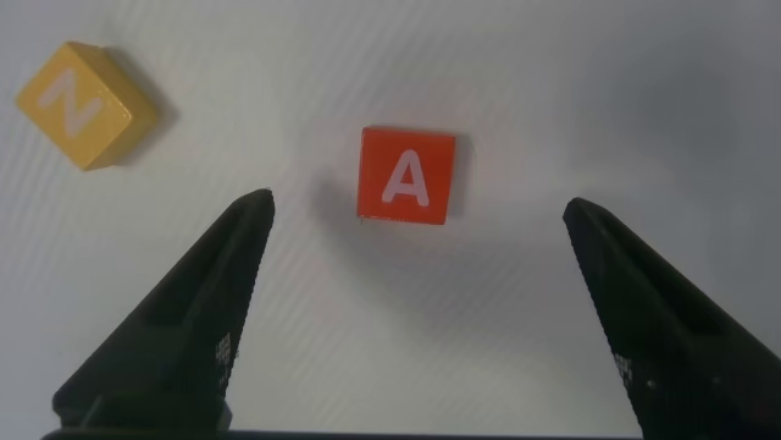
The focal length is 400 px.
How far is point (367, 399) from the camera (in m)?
0.172
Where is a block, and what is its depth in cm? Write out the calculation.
Pixel: (406, 175)
Endpoints: (359, 171), (450, 180)
Apparent size = sqrt((450 - 359)^2 + (180 - 171)^2) = 91 px
Actual size ≈ 3.0 cm
Distance = focal length * actual size / apparent size = 400 * 3.0 / 91 = 13.2 cm
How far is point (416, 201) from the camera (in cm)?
13.1
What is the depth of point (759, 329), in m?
0.155
